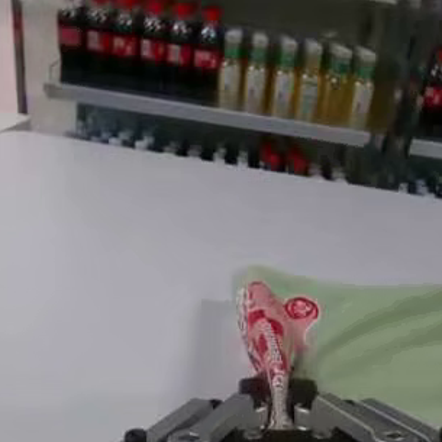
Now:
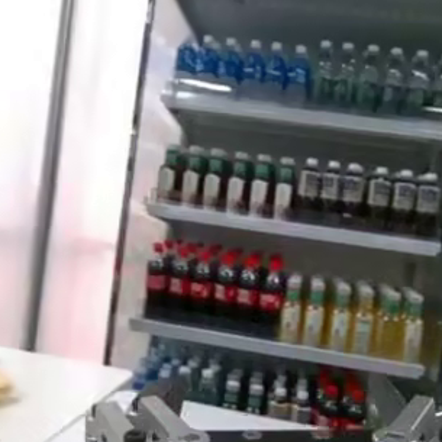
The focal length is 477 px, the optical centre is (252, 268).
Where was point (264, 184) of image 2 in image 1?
out of view
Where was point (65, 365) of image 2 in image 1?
out of view
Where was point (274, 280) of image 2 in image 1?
[210, 34]
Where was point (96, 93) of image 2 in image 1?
out of view
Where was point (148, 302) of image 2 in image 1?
[63, 62]
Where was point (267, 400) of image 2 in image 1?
hidden
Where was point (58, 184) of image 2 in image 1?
out of view
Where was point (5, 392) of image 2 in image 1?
out of view
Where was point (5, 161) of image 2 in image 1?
out of view
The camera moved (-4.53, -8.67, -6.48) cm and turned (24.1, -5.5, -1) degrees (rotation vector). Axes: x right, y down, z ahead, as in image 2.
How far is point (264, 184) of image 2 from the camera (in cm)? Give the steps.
In image 1: out of view, so can't triangulate
Estimated depth ≈ 142.1 cm
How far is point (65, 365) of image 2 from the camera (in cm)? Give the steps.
In image 1: out of view, so can't triangulate
Estimated depth ≈ 71.2 cm
